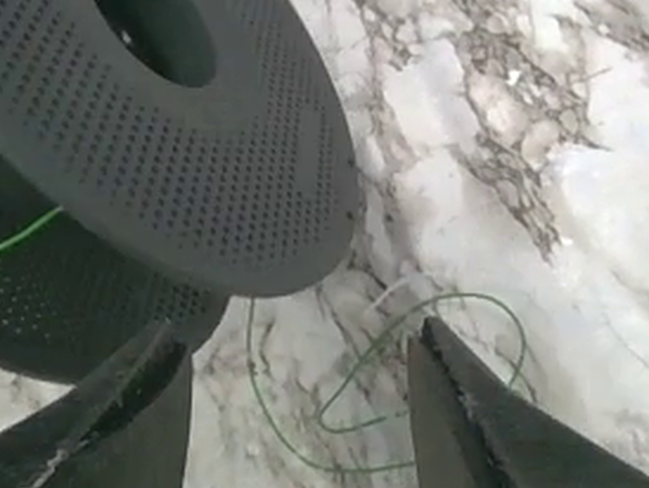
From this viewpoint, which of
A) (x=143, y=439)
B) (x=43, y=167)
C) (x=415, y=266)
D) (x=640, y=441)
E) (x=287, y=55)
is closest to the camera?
(x=143, y=439)

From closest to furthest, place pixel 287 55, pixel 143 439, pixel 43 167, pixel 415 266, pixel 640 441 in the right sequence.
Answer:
1. pixel 143 439
2. pixel 43 167
3. pixel 287 55
4. pixel 640 441
5. pixel 415 266

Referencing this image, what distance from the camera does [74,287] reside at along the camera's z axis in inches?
11.65

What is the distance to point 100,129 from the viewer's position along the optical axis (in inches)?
9.38

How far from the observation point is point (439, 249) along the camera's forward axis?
43.7 centimetres

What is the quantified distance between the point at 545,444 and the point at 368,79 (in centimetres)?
39.1

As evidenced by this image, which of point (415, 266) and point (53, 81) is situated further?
point (415, 266)

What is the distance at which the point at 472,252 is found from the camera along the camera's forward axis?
431mm

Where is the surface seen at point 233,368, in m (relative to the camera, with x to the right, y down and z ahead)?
(-0.044, 0.060, 0.455)

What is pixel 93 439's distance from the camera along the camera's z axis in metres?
0.095

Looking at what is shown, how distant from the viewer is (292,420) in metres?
0.439

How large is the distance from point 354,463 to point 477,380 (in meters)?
0.321

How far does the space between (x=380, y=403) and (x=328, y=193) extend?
14.1cm

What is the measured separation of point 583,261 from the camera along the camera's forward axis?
1.358ft

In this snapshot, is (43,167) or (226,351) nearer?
(43,167)

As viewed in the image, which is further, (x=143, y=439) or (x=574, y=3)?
(x=574, y=3)

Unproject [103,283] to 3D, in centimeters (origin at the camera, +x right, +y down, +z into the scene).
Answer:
(-7.3, 1.3, 30.6)

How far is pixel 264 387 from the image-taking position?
1.469 feet

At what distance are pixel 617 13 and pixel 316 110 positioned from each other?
17.8 cm

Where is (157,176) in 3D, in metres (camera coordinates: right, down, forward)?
(-0.045, -0.018, 0.249)

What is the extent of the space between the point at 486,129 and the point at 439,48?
5.1 centimetres

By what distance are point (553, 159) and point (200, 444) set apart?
215 millimetres

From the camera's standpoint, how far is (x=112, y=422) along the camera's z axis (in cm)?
10.0
